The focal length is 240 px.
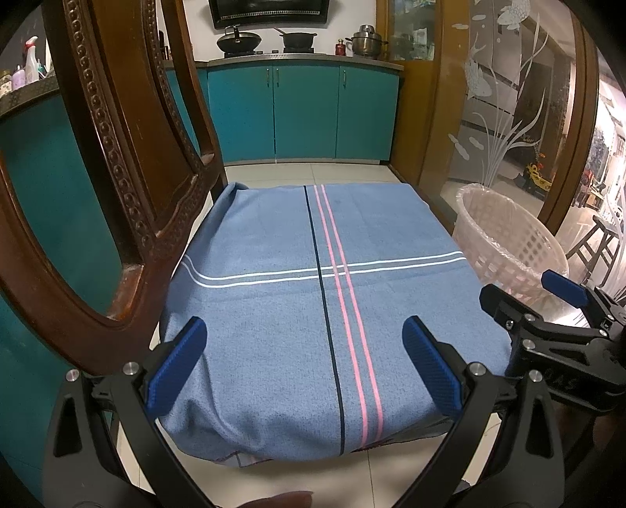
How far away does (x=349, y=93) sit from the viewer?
129.0 cm

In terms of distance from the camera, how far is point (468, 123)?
2.474ft

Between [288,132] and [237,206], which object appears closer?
[237,206]

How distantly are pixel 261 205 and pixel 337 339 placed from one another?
10.89 inches

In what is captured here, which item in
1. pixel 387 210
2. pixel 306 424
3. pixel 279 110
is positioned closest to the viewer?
pixel 306 424

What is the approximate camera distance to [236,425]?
168mm

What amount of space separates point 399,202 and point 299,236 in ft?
0.703

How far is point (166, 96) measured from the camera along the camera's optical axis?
0.216 metres

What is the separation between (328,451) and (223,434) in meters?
0.101

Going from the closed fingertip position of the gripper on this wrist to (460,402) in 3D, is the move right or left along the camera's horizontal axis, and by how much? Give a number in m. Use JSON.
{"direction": "right", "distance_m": 0.049}

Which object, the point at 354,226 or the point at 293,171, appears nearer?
the point at 354,226

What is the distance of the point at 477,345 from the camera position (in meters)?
0.207

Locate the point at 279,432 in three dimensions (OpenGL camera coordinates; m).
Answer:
(-0.021, -0.159, -0.168)

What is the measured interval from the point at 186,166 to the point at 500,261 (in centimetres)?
45.8

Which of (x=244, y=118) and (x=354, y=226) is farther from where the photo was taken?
(x=244, y=118)

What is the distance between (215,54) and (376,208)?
1.949 meters

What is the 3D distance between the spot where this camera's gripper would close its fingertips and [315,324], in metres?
0.123

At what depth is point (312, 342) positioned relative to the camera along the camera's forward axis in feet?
0.753

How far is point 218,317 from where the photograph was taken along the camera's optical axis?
0.249 meters

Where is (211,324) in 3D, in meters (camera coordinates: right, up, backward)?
(-0.101, -0.079, -0.242)

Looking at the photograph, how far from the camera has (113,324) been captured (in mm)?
124

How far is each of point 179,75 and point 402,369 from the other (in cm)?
50.2

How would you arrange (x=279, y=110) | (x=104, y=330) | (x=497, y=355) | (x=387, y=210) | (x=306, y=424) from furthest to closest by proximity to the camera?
(x=279, y=110) > (x=387, y=210) > (x=497, y=355) > (x=306, y=424) > (x=104, y=330)

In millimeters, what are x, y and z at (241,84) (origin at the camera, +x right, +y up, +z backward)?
(-387, 1050, -1209)

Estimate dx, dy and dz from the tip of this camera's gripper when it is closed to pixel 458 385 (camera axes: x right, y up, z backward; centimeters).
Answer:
(5.1, -0.9, 7.4)

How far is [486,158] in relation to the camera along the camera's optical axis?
697mm

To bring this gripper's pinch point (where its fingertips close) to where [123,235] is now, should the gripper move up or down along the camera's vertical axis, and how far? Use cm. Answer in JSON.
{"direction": "up", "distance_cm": 4.9}
